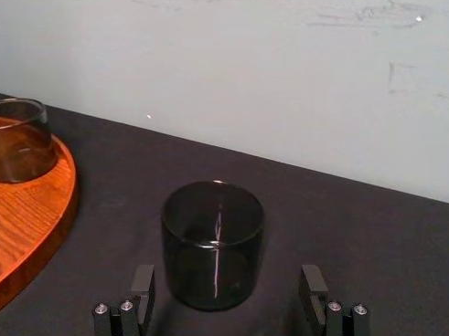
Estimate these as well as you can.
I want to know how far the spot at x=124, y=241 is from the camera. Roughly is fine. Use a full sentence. The estimated depth of the spot at x=124, y=241 from the camera is 11 in.
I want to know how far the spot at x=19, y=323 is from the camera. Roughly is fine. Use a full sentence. The estimated depth of the spot at x=19, y=323 from the camera is 9 in.
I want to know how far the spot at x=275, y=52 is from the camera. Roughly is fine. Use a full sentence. The estimated depth of the spot at x=275, y=52 from the camera is 14 in.
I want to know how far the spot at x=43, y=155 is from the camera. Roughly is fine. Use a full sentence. The estimated depth of the spot at x=43, y=155 from the camera is 14 in.
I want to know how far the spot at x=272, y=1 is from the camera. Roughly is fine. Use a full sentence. The estimated depth of the spot at x=272, y=1 from the camera is 13 in.
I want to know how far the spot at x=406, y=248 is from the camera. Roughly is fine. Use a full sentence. The estimated depth of the spot at x=406, y=248 from the camera is 12 in.
